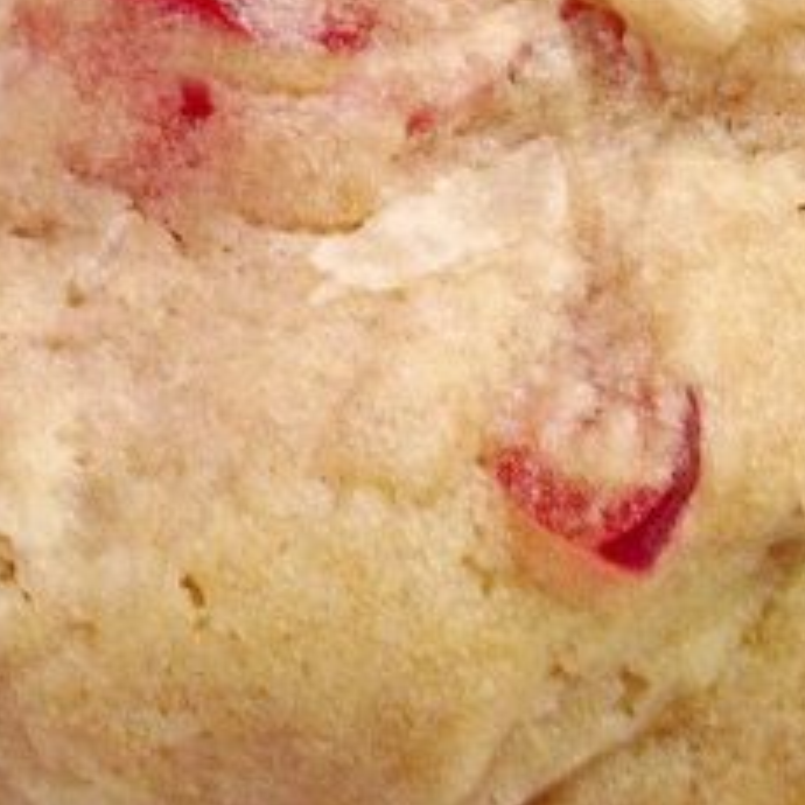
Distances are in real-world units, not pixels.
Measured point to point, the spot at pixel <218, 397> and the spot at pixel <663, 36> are 0.03 m apart.
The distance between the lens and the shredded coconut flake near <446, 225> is 0.17 m.
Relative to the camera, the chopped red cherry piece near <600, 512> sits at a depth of 0.17 m.
